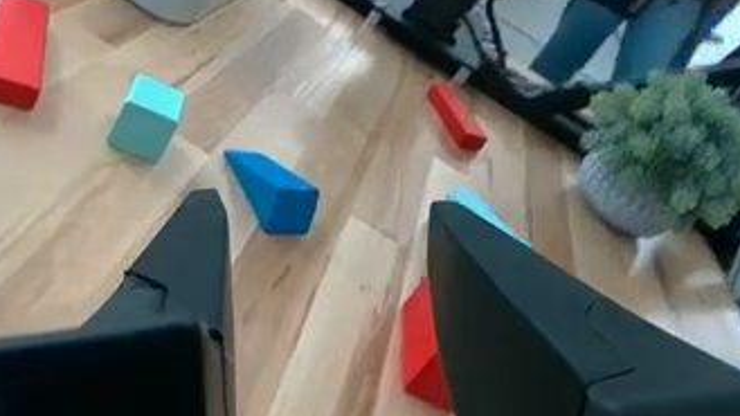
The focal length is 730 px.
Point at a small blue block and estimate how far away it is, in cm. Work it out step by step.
Position in the image: (282, 196)
Edge pixels: (235, 174), (311, 222)
Apparent size = √((311 - 235)² + (222 - 174)²) = 90 px
Actual size ≈ 5.1 cm
Distance from the camera = focal length × actual size / apparent size = 730 × 5.1 / 90 = 41.4 cm
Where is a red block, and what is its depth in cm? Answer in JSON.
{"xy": [12, 57], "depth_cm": 37.6}
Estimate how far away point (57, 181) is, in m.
0.34
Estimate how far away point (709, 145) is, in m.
0.58
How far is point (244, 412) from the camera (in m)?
0.29
